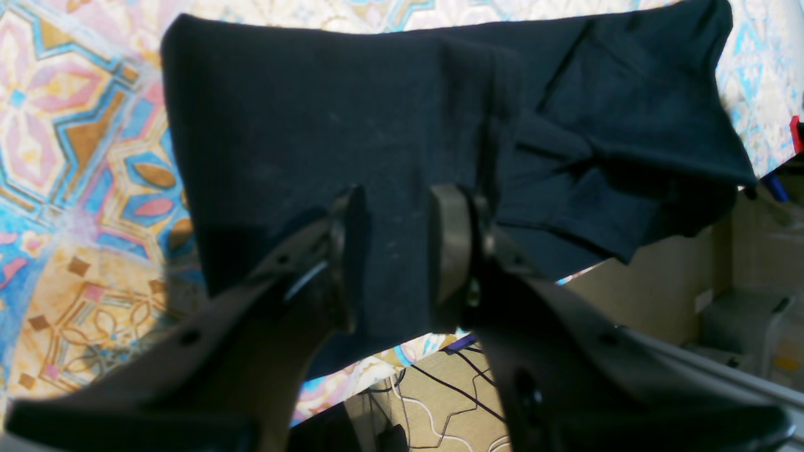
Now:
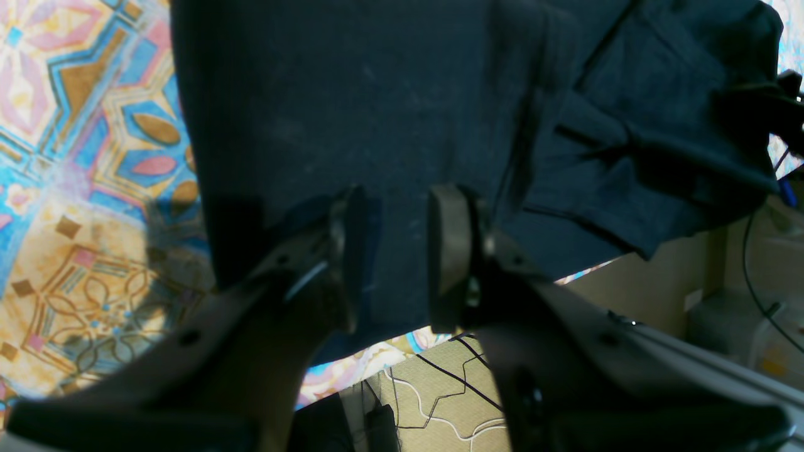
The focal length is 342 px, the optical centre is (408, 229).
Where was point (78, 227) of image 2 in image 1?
[87, 266]
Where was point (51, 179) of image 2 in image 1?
[63, 225]
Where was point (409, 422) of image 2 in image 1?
[422, 442]
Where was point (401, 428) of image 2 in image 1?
[413, 448]
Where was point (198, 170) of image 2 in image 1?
[190, 206]
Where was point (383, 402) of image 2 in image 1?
[394, 422]
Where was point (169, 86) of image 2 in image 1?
[164, 137]
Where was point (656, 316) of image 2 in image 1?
[665, 319]
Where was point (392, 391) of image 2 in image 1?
[402, 410]
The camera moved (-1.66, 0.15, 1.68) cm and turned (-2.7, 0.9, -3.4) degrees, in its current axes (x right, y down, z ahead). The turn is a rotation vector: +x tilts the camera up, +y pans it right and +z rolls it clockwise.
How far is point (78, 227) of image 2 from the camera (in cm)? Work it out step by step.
Same point in image 1: (87, 266)
Lens distortion: small
Without the rotation = (87, 266) rotated by (2.7, -0.9, 3.4) degrees = (76, 231)
Shift in y = 231 - 227 = 4 px, too small to triangulate
Depth by eye ≈ 14.7 cm
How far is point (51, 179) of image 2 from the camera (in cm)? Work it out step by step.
Same point in image 1: (63, 225)
Lens distortion: small
Without the rotation = (63, 225) rotated by (2.7, -0.9, 3.4) degrees = (52, 188)
Shift in y = 188 - 179 = 9 px, too small to triangulate
Depth by eye ≈ 14.0 cm
